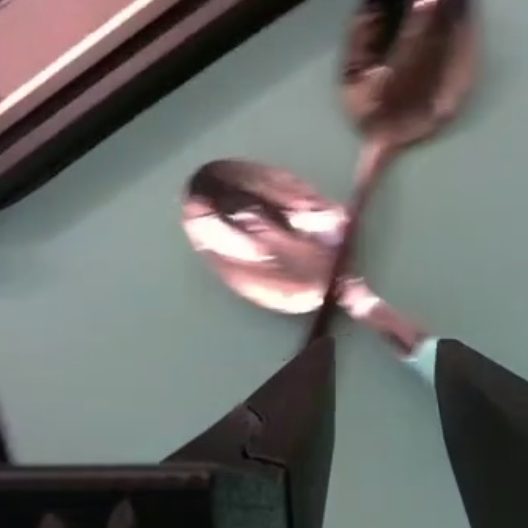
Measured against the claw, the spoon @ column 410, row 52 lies right.
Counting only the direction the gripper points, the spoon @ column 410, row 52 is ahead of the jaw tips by 7 cm.
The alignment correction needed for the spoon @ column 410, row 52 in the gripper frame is 1 cm to the right and 6 cm up.
